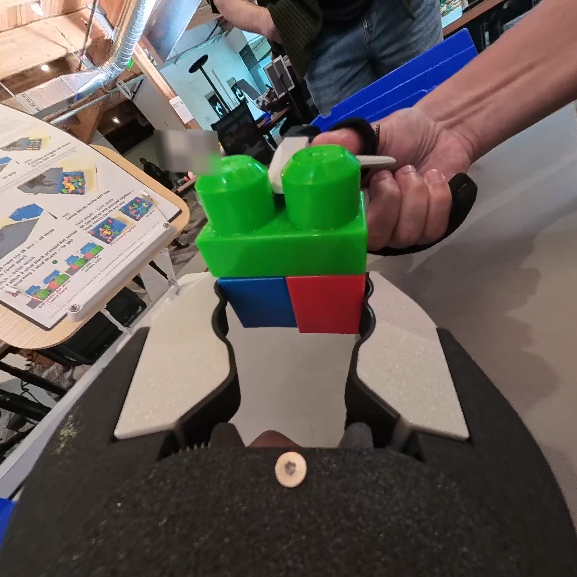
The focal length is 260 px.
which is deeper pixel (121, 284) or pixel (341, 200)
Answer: pixel (121, 284)
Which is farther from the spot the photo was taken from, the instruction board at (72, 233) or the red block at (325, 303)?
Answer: the instruction board
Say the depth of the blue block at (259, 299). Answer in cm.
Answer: ~11.6 cm
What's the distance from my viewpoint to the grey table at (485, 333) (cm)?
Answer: ~17.2 cm
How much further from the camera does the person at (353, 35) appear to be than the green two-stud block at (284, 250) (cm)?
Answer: ~65.9 cm
